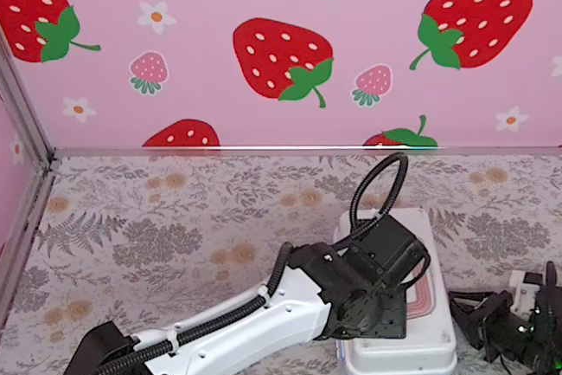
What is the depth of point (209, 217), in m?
1.14
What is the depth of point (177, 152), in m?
1.26
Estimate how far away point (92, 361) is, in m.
0.49
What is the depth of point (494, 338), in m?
0.90
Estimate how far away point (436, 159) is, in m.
1.24
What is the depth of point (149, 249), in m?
1.10
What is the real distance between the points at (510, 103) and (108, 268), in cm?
79.6
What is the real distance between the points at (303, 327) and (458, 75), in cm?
72.4
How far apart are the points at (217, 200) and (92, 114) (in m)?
0.30
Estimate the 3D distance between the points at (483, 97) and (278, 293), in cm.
76.0
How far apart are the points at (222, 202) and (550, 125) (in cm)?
65.9
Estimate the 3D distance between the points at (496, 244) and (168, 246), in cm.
57.4
